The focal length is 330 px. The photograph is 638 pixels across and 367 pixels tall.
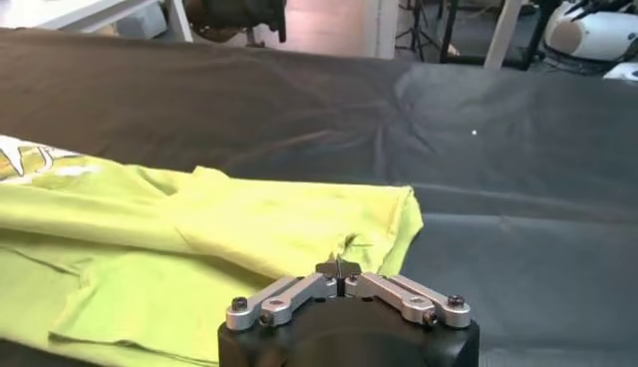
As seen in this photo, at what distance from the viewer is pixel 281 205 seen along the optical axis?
0.914ft

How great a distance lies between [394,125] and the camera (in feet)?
1.32

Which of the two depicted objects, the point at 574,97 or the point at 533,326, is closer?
the point at 533,326

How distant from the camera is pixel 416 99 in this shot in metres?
0.44

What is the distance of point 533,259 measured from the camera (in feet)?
0.87

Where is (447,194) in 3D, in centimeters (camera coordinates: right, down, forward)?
(12.2, 0.6, 31.7)

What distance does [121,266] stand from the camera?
0.27 m

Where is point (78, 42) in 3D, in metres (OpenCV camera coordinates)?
(-0.473, -0.286, 0.633)

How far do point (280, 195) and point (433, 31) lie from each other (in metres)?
2.81

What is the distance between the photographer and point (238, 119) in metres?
0.42

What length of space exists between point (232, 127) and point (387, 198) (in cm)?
22.7

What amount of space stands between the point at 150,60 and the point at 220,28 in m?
1.42

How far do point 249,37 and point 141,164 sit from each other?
1910mm

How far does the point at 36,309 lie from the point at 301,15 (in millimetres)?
3223

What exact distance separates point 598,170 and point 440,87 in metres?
0.21

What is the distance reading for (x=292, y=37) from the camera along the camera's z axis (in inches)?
104.57

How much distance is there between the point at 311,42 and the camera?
2.58 metres

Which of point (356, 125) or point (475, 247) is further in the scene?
point (356, 125)

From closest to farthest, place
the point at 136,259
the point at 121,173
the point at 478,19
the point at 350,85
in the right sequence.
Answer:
the point at 136,259
the point at 121,173
the point at 350,85
the point at 478,19

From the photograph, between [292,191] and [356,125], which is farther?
[356,125]

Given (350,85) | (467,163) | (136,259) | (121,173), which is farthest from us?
(350,85)

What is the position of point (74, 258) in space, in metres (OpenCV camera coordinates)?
(-0.208, 0.059, 0.274)

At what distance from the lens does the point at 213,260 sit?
270mm
